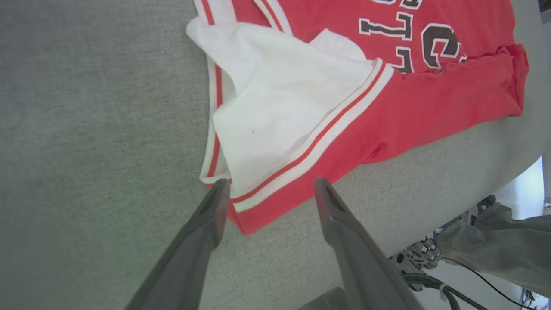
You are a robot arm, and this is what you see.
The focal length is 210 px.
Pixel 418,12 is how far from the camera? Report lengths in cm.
19.2 cm

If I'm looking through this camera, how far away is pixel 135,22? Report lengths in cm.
11.9 cm

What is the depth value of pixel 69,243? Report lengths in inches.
4.4 in

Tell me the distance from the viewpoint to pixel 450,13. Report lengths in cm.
21.5 cm

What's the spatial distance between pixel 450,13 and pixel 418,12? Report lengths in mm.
61 mm

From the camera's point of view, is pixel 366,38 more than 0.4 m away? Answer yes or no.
No

